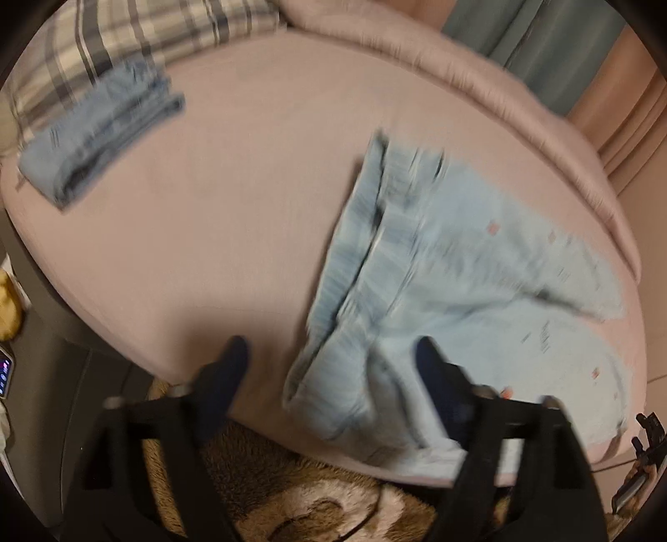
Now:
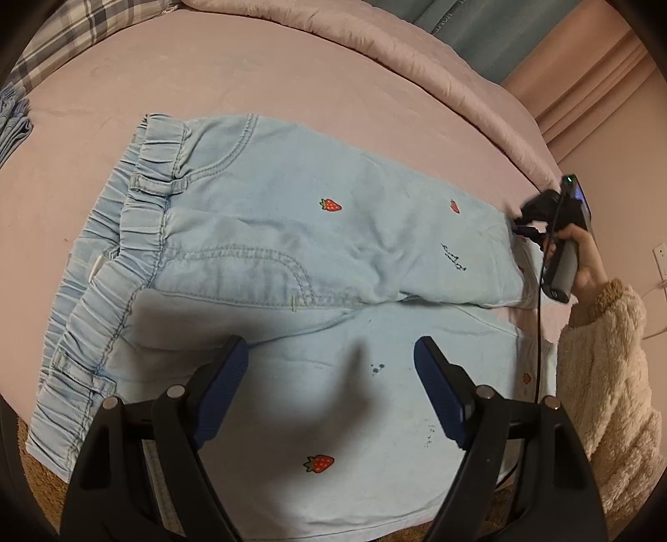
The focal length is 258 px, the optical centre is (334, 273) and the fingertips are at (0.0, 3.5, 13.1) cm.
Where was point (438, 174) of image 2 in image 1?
[541, 209]
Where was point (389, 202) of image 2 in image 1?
[523, 227]
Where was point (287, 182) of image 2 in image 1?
[471, 206]
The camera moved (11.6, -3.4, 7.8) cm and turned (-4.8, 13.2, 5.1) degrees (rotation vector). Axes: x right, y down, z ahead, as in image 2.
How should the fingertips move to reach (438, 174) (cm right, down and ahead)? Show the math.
In image 1: (541, 209)
Lens distortion: too large to triangulate
Depth by eye ≈ 28.9 cm
Right of the camera ≈ 13.1 cm
Down from the camera ≈ -12.5 cm
Offset = (right, down, depth) - fingertips = (13.1, -12.5, 28.9) - (0.0, 3.5, 13.1) = (13.1, -16.0, 15.8) cm
Between the fingers? no
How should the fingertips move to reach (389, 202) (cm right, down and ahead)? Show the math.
In image 1: (523, 227)
Lens distortion: too large to triangulate
Depth by eye ≈ 22.3 cm
Right of the camera ≈ 4.9 cm
Down from the camera ≈ -6.4 cm
Offset = (right, down, depth) - fingertips = (4.9, -6.4, 22.3) - (0.0, 3.5, 13.1) = (4.9, -9.9, 9.2) cm
Between the fingers? no
